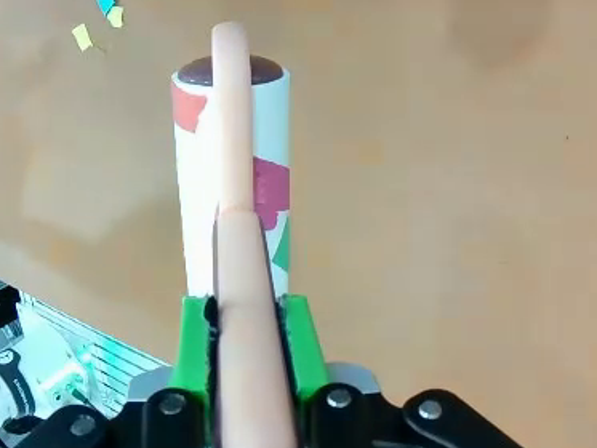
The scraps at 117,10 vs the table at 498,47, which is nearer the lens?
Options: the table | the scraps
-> the table
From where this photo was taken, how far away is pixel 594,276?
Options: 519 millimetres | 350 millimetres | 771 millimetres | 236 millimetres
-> 350 millimetres
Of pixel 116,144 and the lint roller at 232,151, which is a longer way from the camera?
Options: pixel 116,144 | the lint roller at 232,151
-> pixel 116,144
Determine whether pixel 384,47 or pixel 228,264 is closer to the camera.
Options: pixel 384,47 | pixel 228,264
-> pixel 228,264
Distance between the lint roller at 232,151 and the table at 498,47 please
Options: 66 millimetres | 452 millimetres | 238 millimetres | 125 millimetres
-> 238 millimetres
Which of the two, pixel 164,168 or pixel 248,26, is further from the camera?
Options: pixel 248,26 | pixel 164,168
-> pixel 164,168
